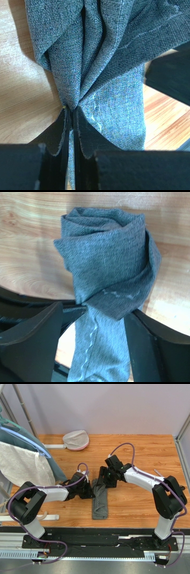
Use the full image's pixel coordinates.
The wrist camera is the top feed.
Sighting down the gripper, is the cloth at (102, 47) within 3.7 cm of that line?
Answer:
nope
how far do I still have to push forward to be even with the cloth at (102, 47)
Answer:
about 2.2 cm
